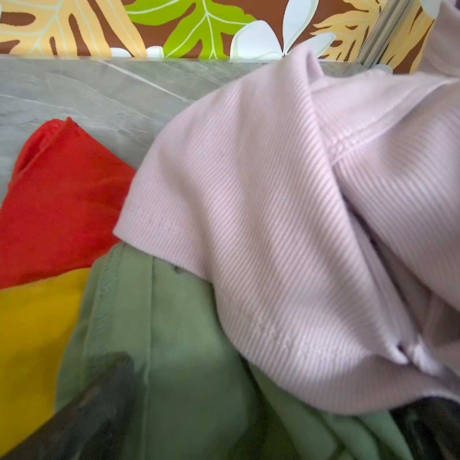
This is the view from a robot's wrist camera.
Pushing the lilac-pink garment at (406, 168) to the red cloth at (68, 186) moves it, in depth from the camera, farther
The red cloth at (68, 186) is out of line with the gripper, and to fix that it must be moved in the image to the right.
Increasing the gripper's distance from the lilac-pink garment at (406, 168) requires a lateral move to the left.
